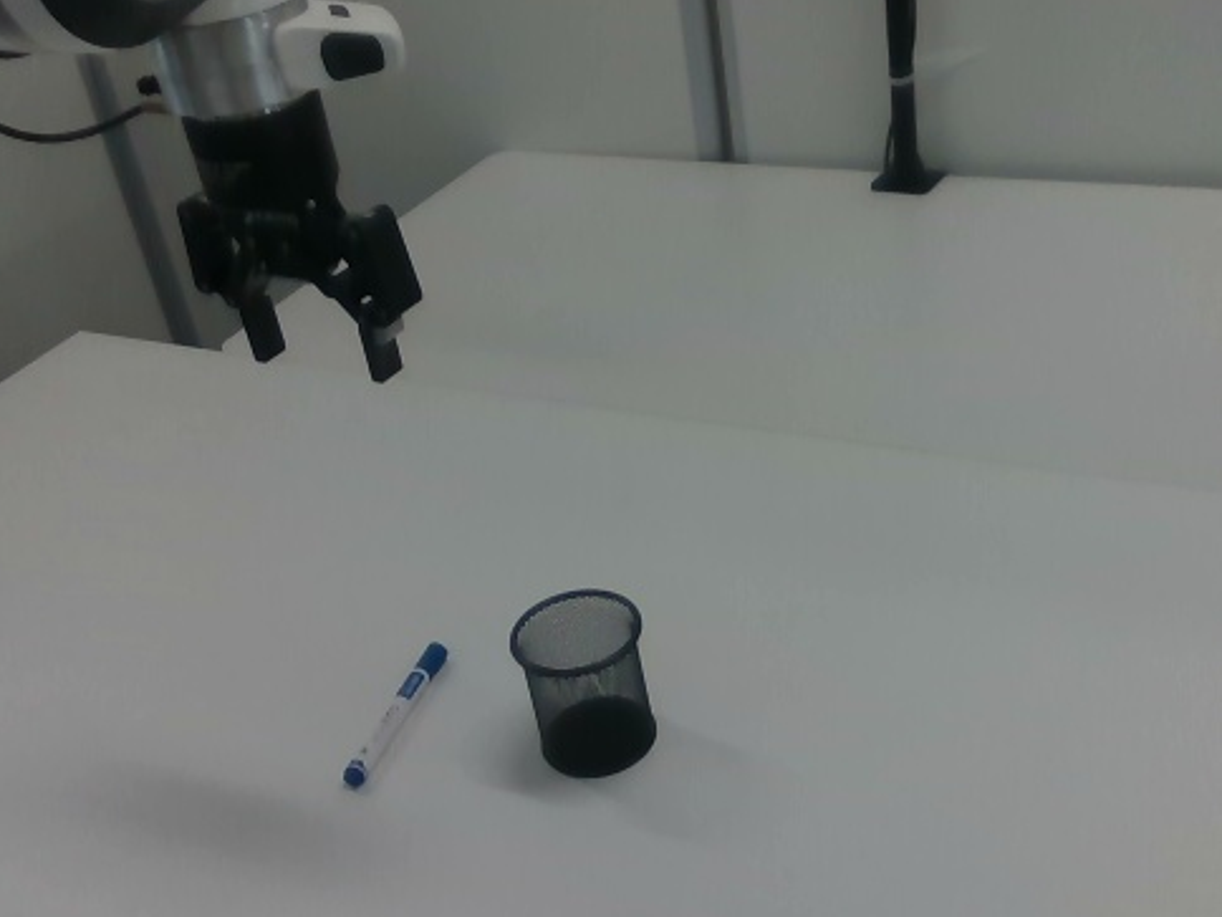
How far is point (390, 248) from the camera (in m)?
0.851
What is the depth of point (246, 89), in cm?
78.9
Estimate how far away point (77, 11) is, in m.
0.683
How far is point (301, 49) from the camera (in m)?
0.794
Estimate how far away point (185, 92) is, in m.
0.792
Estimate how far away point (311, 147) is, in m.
0.830
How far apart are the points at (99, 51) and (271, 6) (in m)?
0.105
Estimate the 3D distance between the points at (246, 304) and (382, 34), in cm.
20.0
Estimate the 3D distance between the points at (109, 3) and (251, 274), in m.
0.222
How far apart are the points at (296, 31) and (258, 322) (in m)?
0.201
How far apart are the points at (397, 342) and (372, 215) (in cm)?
8.1
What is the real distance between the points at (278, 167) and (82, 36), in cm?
14.2
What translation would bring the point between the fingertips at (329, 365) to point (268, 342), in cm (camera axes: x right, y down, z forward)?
-4.0, -1.5, 1.4
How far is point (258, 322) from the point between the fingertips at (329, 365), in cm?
5.1
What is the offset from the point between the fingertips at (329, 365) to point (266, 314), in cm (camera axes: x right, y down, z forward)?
-4.0, -3.1, 0.8
